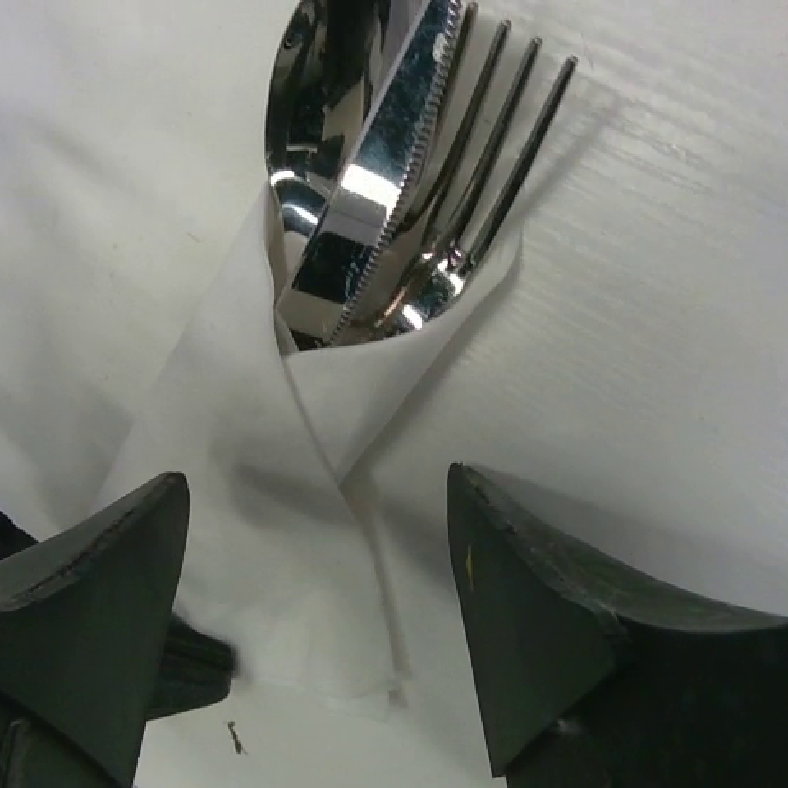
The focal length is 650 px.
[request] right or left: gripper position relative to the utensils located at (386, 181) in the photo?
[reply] left
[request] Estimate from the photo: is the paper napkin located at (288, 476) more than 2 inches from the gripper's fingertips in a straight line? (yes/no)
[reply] no
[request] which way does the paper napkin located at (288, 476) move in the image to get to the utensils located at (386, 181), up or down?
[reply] up
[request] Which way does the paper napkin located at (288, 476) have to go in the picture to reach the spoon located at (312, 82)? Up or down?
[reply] up
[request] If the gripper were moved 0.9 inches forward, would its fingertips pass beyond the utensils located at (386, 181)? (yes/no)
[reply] no
